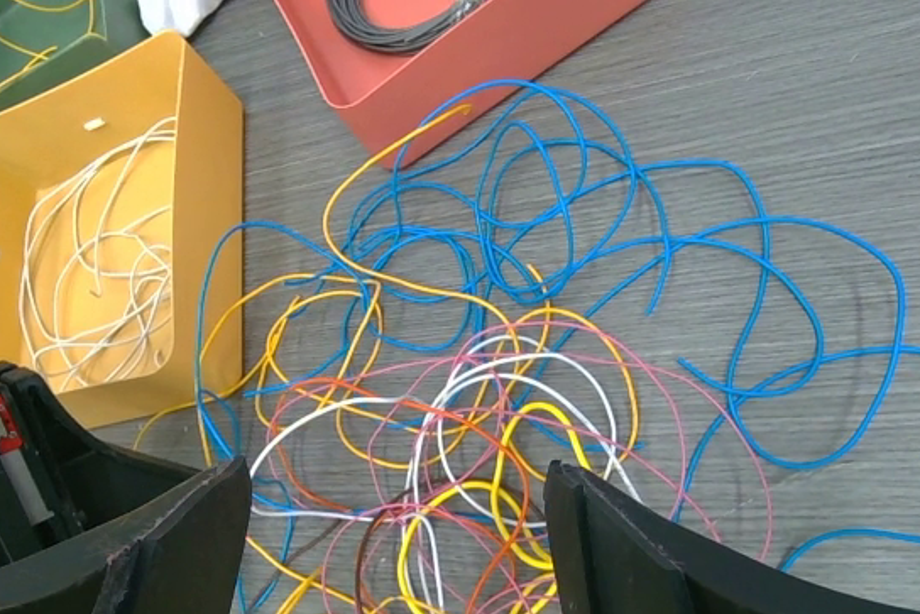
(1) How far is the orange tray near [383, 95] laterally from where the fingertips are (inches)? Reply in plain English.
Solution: The sideways correction needed to align the end effector with the orange tray near [383, 95] is 0.4 inches to the left.
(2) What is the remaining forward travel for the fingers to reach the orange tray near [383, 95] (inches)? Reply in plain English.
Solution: The orange tray near [383, 95] lies ahead of the gripper tips, along the gripper axis, by 8.8 inches.
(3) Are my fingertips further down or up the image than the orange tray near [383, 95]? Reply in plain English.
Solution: The fingertips are further down in the image.
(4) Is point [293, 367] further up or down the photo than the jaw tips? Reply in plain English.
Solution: In the photo, point [293, 367] appears further up.
